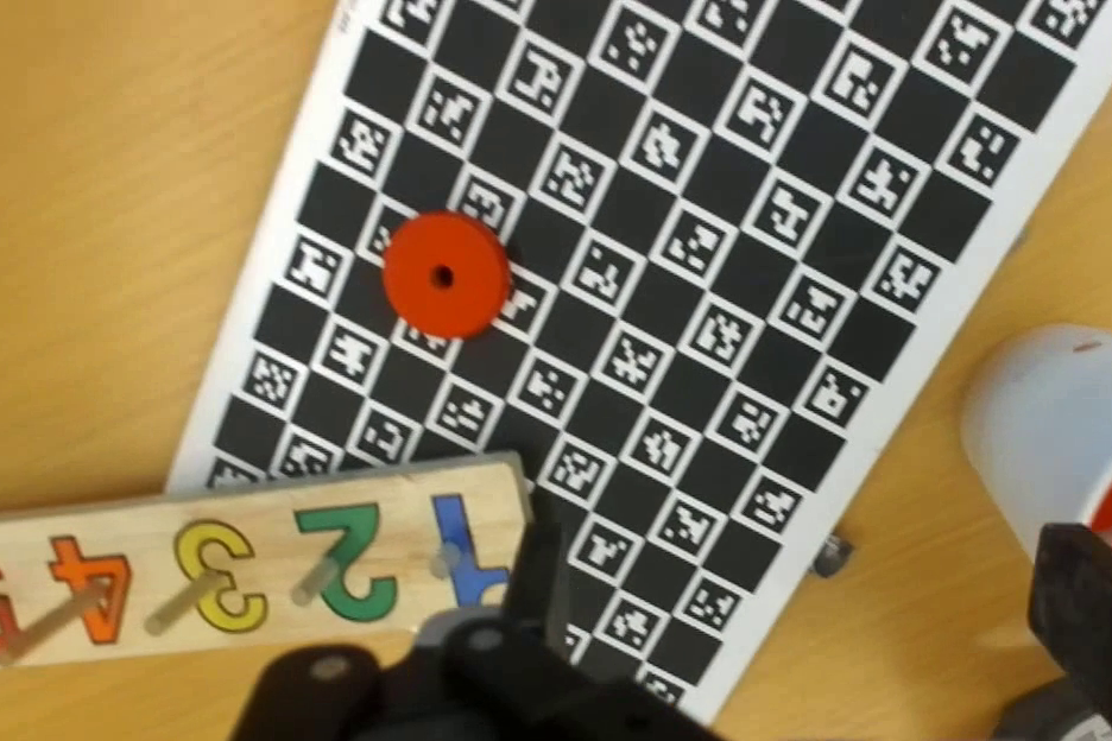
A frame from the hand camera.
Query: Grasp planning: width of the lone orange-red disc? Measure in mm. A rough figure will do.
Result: 38 mm
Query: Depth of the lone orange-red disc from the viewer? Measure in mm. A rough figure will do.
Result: 254 mm
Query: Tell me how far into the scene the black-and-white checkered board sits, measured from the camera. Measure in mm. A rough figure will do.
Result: 256 mm
